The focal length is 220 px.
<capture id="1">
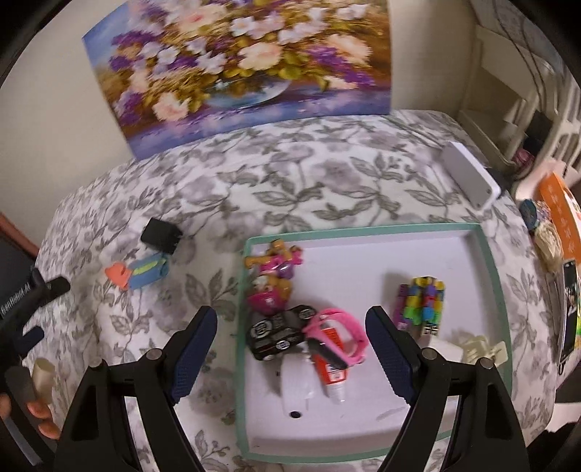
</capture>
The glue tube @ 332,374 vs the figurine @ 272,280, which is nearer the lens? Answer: the glue tube
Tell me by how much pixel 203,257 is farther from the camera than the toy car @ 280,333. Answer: ~8.9cm
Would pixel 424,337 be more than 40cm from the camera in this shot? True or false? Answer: false
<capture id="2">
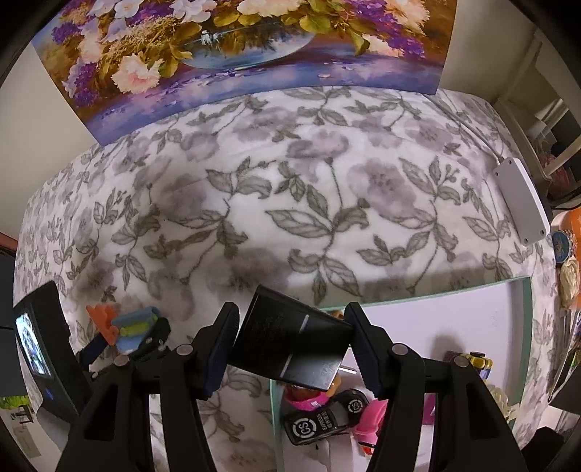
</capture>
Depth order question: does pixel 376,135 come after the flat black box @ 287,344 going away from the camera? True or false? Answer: true
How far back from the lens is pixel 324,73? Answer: ~22.8cm
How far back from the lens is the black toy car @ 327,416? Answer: ~13.2cm
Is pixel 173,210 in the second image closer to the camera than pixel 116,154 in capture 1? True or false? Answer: true
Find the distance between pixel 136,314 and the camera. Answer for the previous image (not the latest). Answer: ~24.7cm
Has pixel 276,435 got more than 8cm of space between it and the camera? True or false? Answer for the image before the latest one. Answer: true
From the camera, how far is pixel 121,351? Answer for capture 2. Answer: ~18.7cm
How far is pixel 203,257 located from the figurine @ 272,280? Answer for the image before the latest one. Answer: ~11.4cm
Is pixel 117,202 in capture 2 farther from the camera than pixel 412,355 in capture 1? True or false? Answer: true
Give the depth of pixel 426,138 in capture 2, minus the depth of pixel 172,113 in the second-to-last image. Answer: -13.1cm
